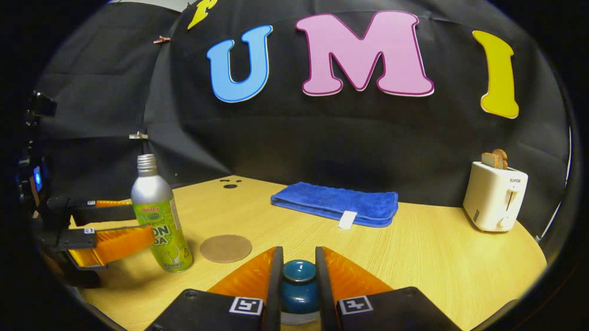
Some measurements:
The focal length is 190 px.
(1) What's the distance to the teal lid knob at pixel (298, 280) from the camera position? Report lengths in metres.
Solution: around 0.095 metres
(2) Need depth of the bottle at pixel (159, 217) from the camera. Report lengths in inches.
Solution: around 8.0 inches
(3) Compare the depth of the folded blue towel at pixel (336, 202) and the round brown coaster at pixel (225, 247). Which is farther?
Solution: the folded blue towel
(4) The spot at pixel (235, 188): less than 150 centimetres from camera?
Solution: yes
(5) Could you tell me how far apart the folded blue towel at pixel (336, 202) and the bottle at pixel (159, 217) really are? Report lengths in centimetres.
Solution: around 42.8 centimetres
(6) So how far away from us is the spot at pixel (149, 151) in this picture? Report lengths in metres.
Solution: around 0.907 metres
